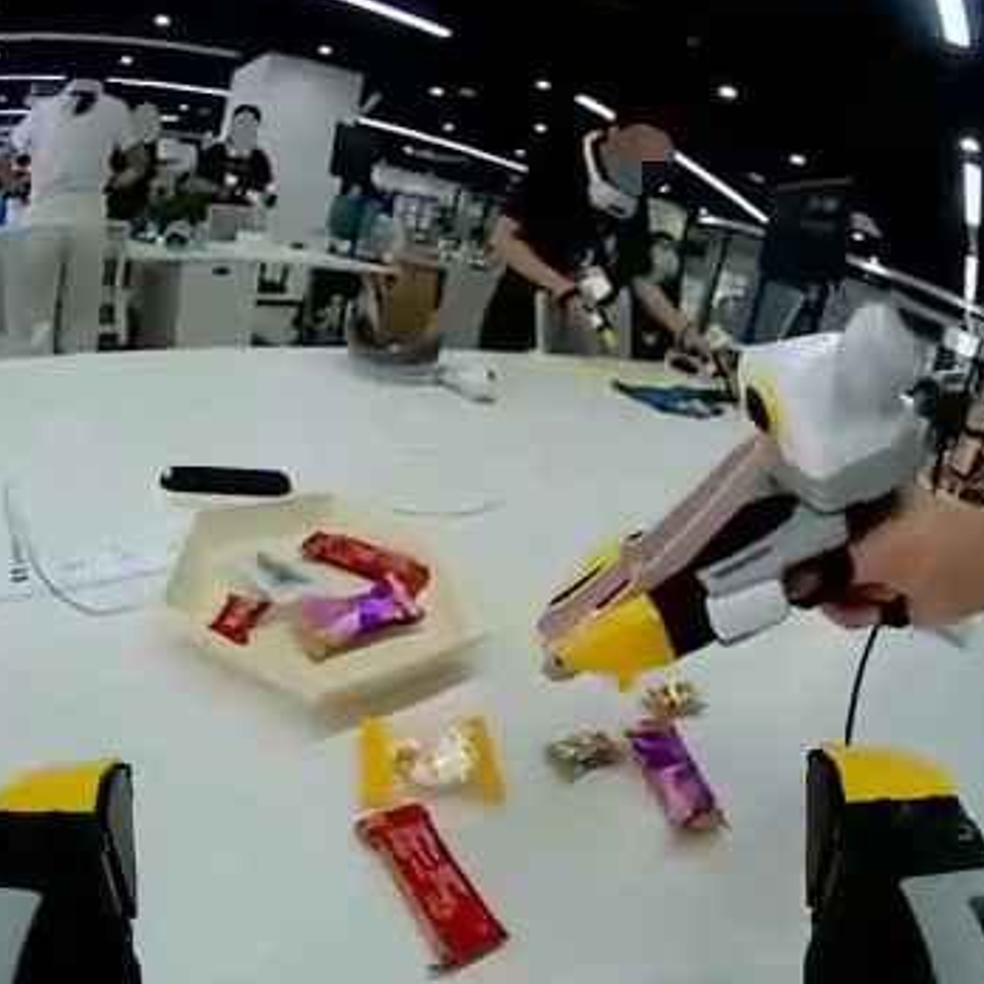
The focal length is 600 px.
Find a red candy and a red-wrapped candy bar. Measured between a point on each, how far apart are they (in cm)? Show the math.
Red candy: at (329, 549), depth ≈ 43.7 cm
Red-wrapped candy bar: at (459, 926), depth ≈ 19.5 cm
Difference in the image plane ≈ 16.2 cm
Depth difference = 43.7 − 19.5 = 24.2 cm
Total distance = √(difference in the image plane² + depth difference²) = √(16.2² + 24.2²) = 29.1 cm
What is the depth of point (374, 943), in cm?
19.0
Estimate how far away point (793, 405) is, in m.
0.214
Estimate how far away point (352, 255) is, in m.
3.823
